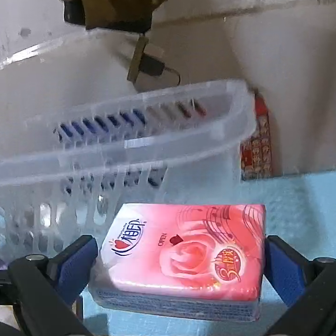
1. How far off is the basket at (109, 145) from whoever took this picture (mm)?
Around 197mm.
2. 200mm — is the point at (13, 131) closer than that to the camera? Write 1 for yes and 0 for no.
0
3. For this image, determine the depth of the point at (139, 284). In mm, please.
Looks like 115mm.
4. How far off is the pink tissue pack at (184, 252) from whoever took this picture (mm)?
Looks like 121mm.
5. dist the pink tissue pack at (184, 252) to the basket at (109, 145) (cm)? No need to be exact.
~10cm
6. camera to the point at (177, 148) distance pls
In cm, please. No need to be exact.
Its depth is about 19cm.
